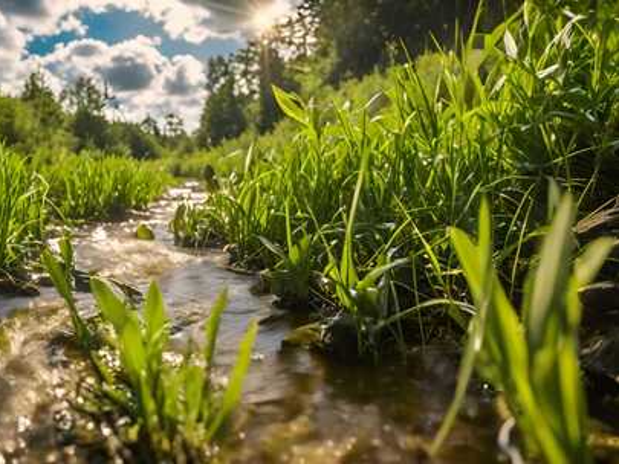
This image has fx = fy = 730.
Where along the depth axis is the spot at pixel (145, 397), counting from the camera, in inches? In this image, the depth of the spot at pixel (145, 397) is roughly 27.8 in.
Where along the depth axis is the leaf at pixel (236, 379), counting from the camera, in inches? In this image, the depth of the leaf at pixel (236, 379) is roughly 27.4 in.
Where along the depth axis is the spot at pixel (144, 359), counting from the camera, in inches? In this image, the depth of the spot at pixel (144, 359) is roughly 28.1 in.
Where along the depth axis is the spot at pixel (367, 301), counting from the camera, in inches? In this image, the depth of the spot at pixel (367, 301) is roughly 34.3 in.
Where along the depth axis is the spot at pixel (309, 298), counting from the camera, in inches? In this image, the depth of the spot at pixel (309, 298) is roughly 42.9 in.
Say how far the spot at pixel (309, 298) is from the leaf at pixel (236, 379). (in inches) The distance separating the spot at pixel (309, 298) and the leaf at pixel (236, 379) is roughly 16.3 in.
